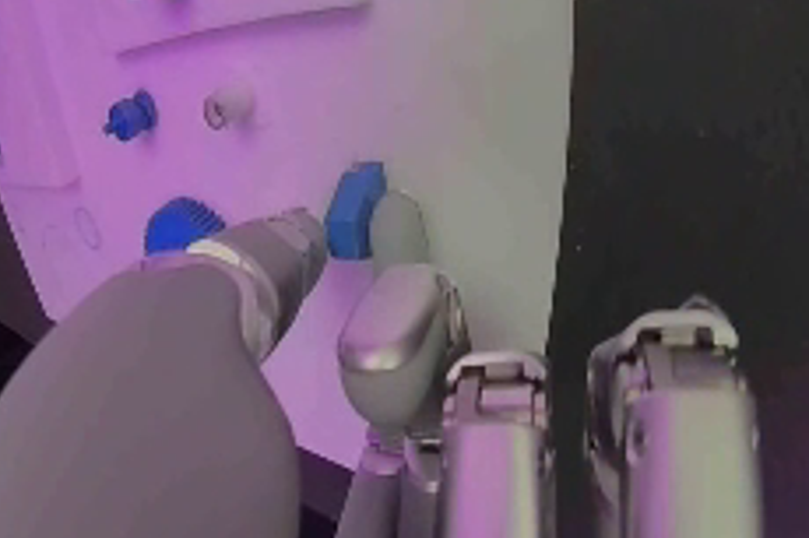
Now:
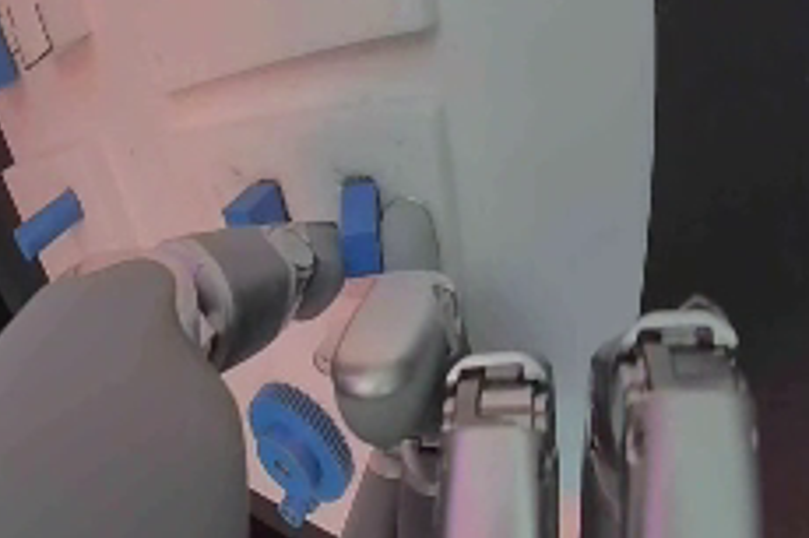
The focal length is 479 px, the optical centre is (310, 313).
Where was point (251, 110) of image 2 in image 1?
out of view
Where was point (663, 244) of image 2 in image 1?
out of view
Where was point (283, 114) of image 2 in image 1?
out of view
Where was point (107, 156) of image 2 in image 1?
out of view
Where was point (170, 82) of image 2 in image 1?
out of view
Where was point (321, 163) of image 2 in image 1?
out of view
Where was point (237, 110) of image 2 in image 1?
out of view
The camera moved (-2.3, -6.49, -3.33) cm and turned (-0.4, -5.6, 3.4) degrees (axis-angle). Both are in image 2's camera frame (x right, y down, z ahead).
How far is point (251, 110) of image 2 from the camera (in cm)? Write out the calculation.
Same point in image 1: out of view, so can't triangulate
Depth by eye ~ 15.4 cm
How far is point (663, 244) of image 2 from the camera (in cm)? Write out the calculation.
Same point in image 1: out of view, so can't triangulate
Depth by eye ~ 10.1 cm
